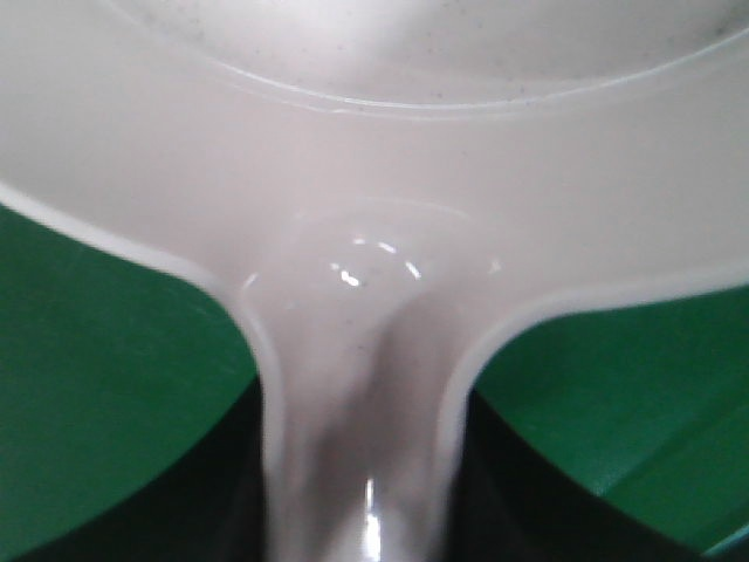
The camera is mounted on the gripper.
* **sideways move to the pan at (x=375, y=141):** Right 0.4 cm.
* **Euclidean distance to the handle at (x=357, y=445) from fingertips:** 2.4 cm.
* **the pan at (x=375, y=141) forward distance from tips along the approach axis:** 2.8 cm.
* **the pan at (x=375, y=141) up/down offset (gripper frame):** Up 4.9 cm.
